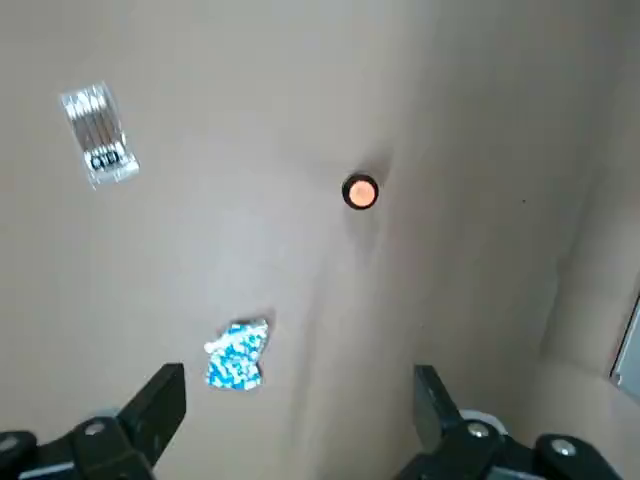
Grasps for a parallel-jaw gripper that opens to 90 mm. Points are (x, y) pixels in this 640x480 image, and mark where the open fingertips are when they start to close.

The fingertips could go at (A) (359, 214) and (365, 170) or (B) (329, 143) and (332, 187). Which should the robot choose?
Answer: A

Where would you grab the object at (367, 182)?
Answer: [[344, 213], [376, 170]]

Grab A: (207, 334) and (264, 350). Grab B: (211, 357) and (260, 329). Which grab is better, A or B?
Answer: A

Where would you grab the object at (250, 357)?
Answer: [[208, 356], [264, 358]]

